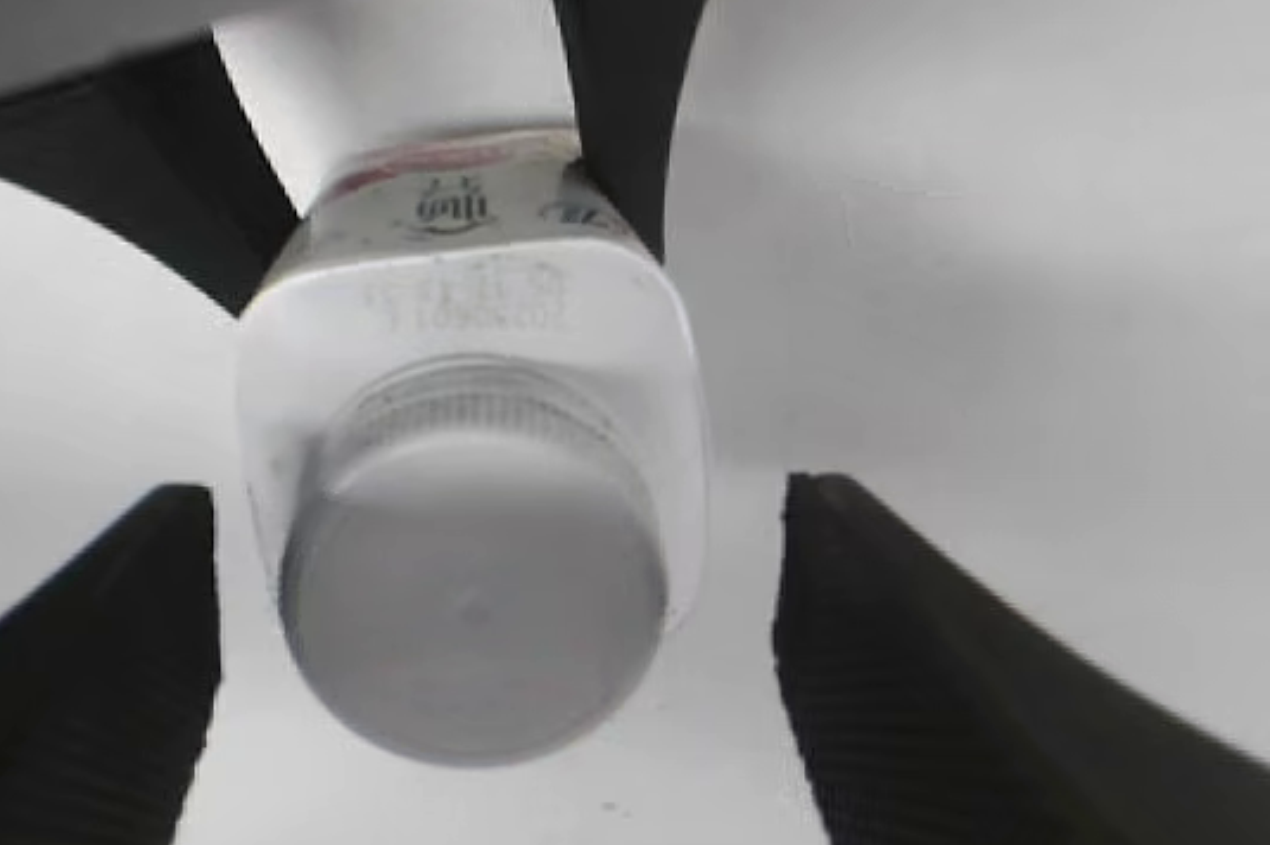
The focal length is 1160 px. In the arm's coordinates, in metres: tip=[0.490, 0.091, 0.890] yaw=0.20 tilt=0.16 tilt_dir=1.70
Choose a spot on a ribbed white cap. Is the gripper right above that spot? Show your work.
Ribbed white cap: at (468, 618)
Spot straight below the gripper: (504, 569)
Offset right in the image: about -0.003 m
Offset up in the image: about -0.001 m
Image right, in the arm's axes = (cos(yaw), sin(yaw)) = (cos(0.20), sin(0.20)) = (0.980, 0.199)
Image up, in the arm's axes = (-sin(yaw), cos(yaw)) = (-0.199, 0.980)
Move = offset right * image right + offset up * image up = -0.003 * (0.980, 0.199) + (-0.001) * (-0.199, 0.980) = (-0.003, -0.002) m
Target = tip + move = (0.490, 0.091) + (-0.003, -0.002) = (0.487, 0.089) m
Distance to move = sqrt((-0.003)^2 + (-0.002)^2) = 0.004 m
Lined up (within 0.02 m)? 0.004 < 0.02, so yes
